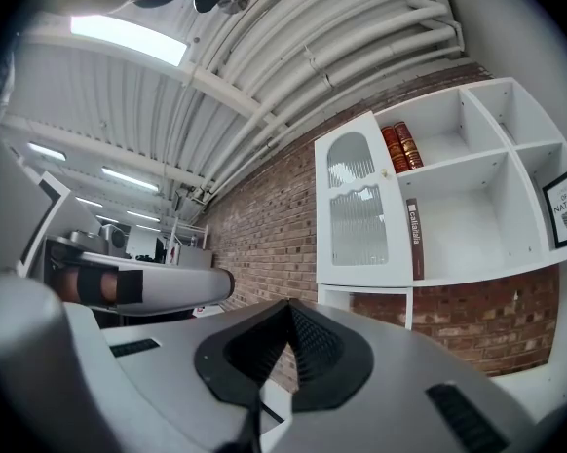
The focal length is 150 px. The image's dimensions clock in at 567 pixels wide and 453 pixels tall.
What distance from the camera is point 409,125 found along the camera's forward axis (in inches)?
16.77

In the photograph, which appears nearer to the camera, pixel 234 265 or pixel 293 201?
pixel 293 201

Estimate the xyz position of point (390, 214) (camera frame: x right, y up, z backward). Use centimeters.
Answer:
(29.7, 3.4, -35.3)

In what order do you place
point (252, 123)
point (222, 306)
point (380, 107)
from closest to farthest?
point (380, 107)
point (252, 123)
point (222, 306)

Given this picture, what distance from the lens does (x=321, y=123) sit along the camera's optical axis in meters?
1.142

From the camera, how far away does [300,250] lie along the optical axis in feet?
3.224

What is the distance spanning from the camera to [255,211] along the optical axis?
1559mm

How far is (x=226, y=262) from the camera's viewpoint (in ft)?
6.024

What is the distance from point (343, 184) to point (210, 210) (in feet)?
10.221

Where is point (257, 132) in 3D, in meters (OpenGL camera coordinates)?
(-0.301, 1.056, -1.505)

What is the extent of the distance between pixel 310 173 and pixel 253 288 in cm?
110.6

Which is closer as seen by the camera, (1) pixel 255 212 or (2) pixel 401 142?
(2) pixel 401 142

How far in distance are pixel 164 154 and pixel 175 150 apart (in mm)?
341

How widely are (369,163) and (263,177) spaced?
1.345 metres

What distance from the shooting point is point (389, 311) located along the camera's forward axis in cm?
50.9

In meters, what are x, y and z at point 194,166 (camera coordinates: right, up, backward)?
(-1.609, 1.083, -2.352)

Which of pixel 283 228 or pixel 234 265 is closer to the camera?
pixel 283 228

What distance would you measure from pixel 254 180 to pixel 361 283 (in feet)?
5.524

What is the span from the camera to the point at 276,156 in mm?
1551

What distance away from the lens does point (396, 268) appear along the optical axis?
0.313 metres

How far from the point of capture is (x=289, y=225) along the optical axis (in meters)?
1.118

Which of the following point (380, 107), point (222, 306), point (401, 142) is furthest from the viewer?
point (222, 306)

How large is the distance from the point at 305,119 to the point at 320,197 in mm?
956
